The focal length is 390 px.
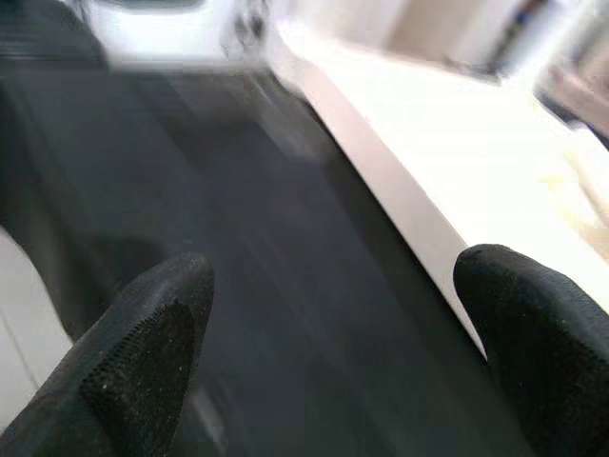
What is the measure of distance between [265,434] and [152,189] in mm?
145

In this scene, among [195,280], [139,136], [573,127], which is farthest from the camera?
[573,127]

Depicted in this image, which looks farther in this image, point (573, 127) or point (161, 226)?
point (573, 127)

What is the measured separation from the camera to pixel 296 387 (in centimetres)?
17.3

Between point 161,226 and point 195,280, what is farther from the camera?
point 161,226

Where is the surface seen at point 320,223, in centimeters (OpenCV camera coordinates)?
(1.0, -0.1, 25.5)

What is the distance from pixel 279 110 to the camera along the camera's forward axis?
34.0 centimetres

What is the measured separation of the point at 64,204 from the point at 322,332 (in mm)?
150

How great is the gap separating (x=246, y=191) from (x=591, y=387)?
0.214 metres

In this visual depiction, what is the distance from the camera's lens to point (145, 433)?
64 mm

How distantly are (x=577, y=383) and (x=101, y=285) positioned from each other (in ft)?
0.598

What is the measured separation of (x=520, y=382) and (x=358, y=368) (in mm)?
124

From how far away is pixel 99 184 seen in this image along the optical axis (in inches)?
8.39

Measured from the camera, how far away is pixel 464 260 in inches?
3.70

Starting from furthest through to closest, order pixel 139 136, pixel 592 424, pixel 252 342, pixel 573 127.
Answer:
pixel 573 127 > pixel 139 136 > pixel 252 342 > pixel 592 424

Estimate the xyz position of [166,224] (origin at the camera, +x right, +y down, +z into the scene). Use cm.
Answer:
(-7.7, -0.1, 21.1)

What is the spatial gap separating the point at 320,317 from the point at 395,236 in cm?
9.9

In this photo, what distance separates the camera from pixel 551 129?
44.4cm

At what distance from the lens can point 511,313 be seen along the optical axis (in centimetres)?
7.8

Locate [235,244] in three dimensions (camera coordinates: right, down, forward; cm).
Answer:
(-4.0, 1.1, 21.8)

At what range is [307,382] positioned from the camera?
0.177 metres

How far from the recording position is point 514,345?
7.7 centimetres

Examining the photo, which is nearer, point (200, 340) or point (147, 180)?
point (200, 340)
